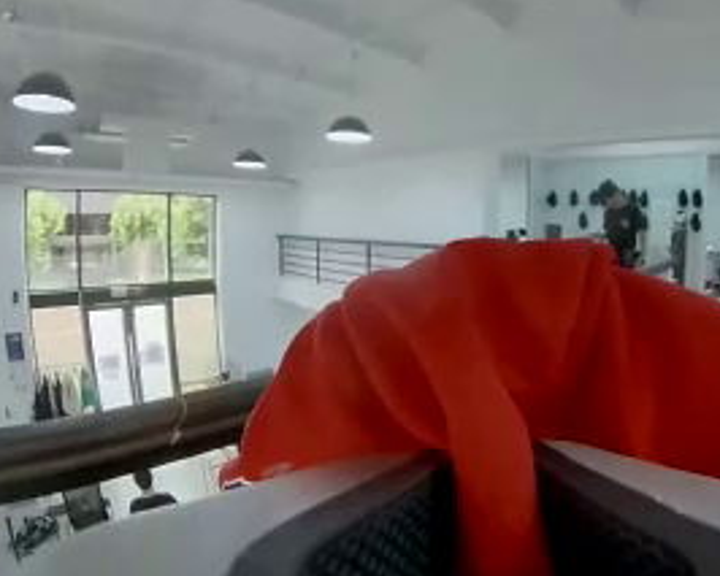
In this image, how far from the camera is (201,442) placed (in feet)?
1.87

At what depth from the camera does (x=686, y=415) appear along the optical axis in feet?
0.33

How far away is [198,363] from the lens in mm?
8529

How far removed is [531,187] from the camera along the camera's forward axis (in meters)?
5.92

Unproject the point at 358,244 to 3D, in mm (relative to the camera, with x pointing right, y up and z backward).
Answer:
(-35, 681, -6597)

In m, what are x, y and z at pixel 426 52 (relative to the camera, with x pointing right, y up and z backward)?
(0.773, 3.260, -5.089)

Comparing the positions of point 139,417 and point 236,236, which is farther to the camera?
point 236,236

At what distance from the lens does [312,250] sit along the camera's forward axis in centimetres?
741.4

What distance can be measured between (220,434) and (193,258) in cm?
806.5

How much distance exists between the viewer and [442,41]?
4.76 meters

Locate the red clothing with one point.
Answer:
(504,350)

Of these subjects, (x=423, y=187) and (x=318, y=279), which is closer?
(x=423, y=187)

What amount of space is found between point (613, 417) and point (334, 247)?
22.905 ft

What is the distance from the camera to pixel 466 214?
5.25 meters

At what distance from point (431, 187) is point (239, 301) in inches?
173.45

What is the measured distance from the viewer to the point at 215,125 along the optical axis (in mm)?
6488

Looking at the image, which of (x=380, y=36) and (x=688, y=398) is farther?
(x=380, y=36)

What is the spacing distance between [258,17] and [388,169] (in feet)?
9.19
